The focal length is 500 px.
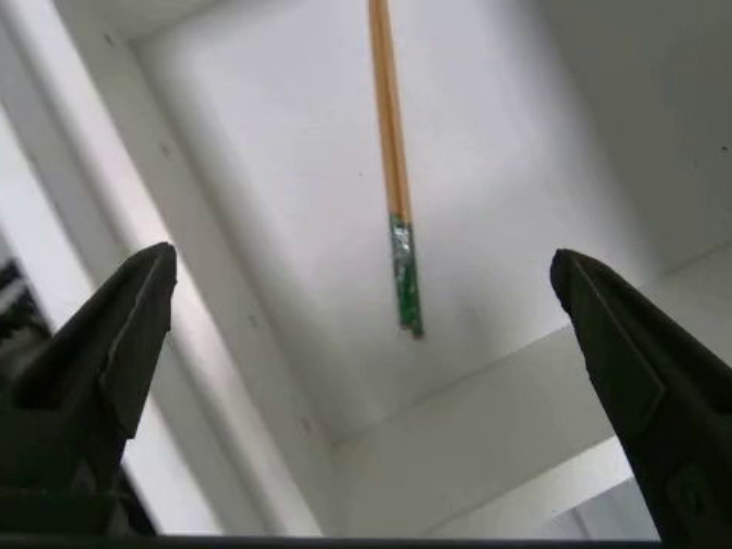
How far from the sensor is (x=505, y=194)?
31.6cm

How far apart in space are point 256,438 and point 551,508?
0.113 metres

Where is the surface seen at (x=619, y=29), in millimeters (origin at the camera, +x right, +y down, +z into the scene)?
(158, -153, 321)

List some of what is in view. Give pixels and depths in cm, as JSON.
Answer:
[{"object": "open white drawer", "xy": [256, 182], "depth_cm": 32.0}]

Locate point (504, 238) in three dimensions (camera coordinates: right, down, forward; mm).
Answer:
(86, -22, 317)

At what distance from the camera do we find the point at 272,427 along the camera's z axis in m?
0.201

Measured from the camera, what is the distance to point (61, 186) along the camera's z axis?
15.3 cm

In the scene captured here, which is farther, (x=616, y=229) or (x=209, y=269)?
(x=616, y=229)

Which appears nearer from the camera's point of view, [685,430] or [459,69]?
[685,430]

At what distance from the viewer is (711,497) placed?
7.5cm

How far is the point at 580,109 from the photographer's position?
0.318m

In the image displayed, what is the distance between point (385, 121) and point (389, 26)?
0.193 ft

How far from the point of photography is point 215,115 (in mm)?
318

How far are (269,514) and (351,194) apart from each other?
195mm

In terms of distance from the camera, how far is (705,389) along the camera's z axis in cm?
8.4

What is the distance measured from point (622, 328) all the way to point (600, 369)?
12 millimetres

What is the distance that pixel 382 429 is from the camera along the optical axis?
312 millimetres
